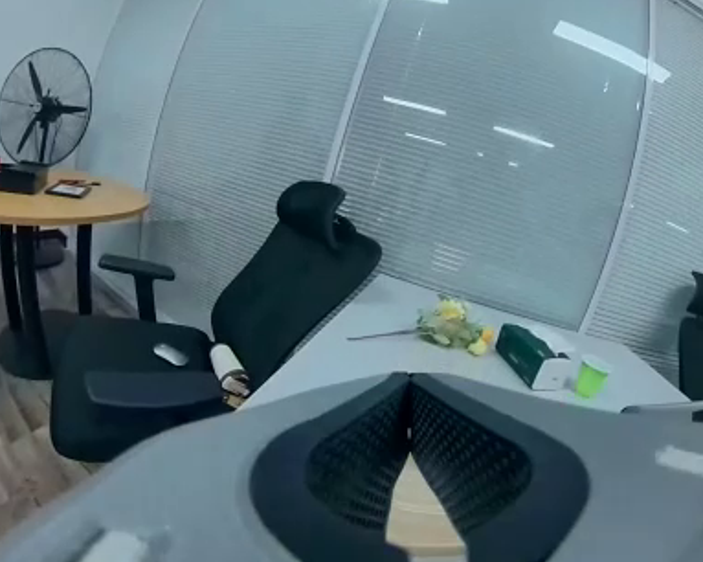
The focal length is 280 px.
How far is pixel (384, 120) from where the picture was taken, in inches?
approx. 34 in
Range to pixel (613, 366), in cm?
approx. 59 cm
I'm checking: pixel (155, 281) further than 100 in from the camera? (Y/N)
N
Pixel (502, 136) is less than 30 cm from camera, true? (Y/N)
N
